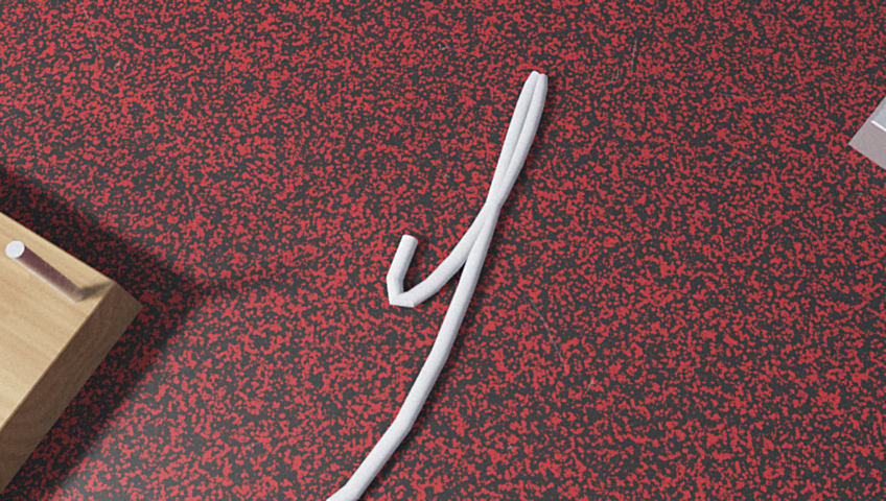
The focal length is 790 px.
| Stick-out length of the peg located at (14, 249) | 4 centimetres |
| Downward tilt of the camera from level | 69 degrees |
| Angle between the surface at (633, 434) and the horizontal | 0 degrees |
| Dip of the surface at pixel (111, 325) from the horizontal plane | 90 degrees |
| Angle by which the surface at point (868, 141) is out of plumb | 0 degrees |
